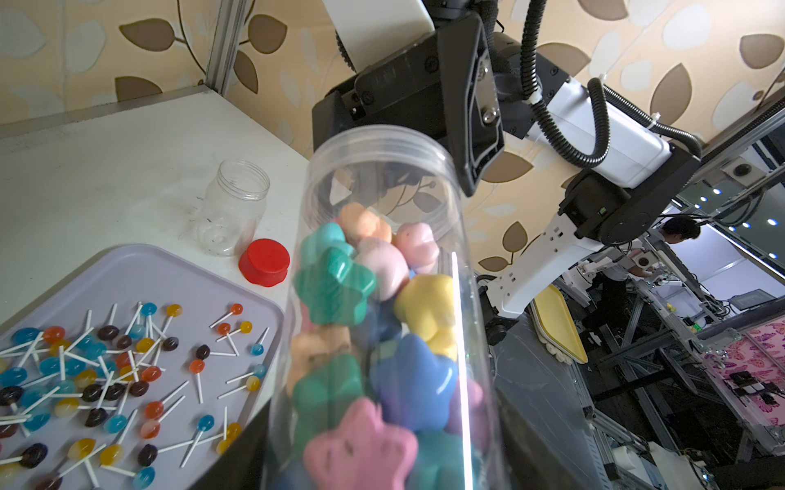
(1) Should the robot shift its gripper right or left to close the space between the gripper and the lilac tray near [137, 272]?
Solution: Left
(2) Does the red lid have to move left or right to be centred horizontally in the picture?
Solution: Right
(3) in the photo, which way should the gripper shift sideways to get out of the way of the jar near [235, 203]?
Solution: Right
